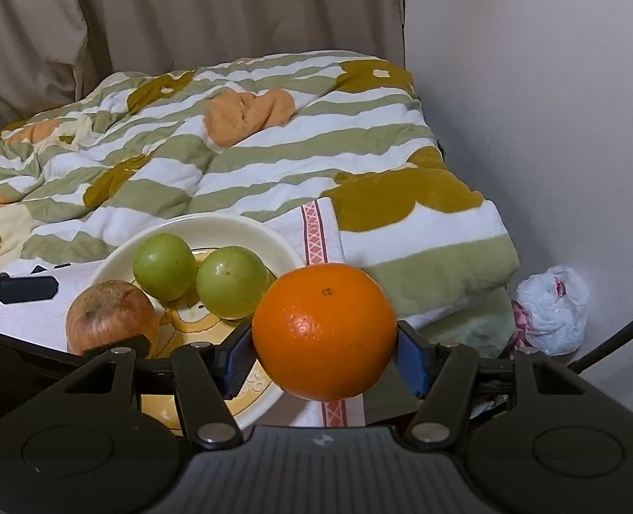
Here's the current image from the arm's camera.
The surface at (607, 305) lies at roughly 44.2 cm from the camera.
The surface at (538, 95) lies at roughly 51.4 cm from the camera.
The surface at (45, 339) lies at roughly 27.3 cm from the camera.
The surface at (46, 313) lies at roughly 29.1 cm from the camera.
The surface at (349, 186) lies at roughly 52.4 cm from the camera.
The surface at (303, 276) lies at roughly 12.9 cm from the camera.
